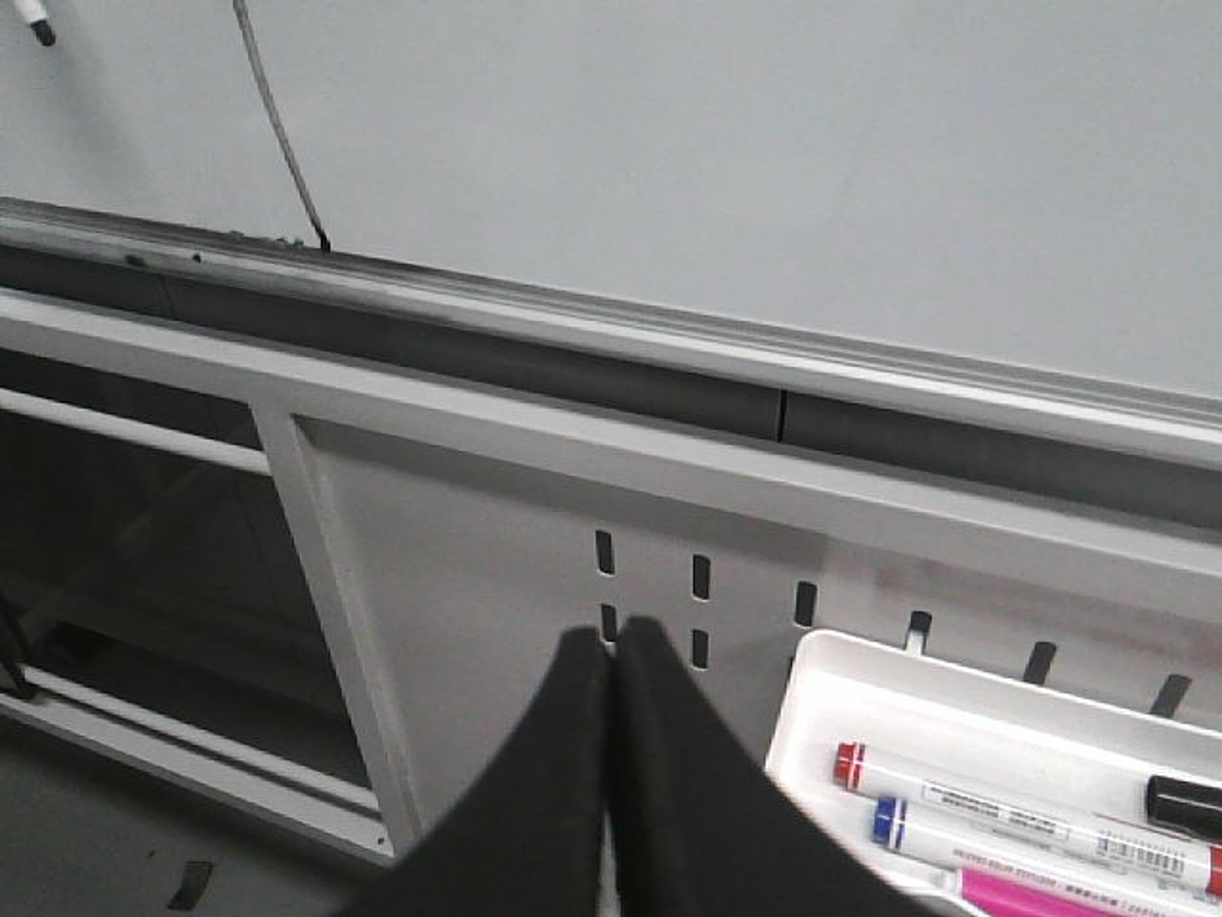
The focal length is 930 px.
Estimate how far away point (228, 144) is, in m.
0.312
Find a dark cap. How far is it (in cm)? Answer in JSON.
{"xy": [1177, 803], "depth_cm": 31.1}
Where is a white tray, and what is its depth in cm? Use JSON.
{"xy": [1066, 749], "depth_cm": 33.5}
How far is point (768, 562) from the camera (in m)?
0.348
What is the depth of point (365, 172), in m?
0.300
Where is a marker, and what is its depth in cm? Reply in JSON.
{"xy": [871, 772], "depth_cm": 32.6}
